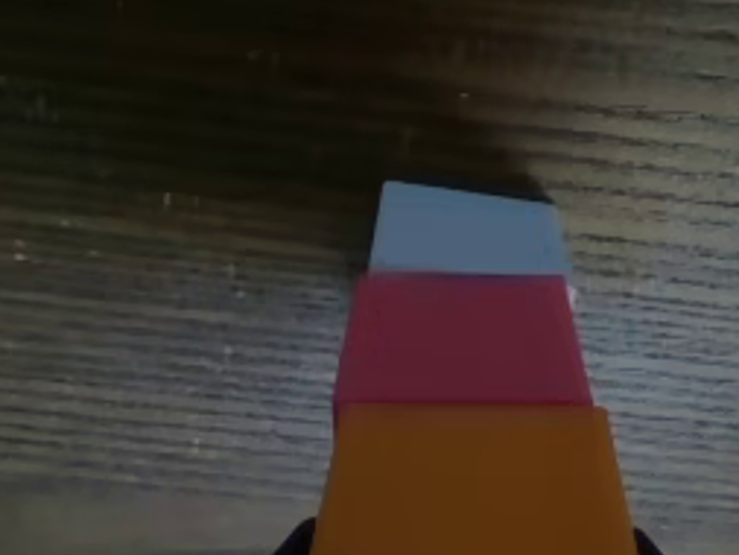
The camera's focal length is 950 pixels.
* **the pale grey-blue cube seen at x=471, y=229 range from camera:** 13.0 cm
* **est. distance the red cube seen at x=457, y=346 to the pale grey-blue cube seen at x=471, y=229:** 3.2 cm
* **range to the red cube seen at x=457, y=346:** 10.2 cm
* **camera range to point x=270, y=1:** 12.7 cm
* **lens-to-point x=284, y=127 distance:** 13.5 cm
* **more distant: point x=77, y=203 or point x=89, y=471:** Point x=89, y=471
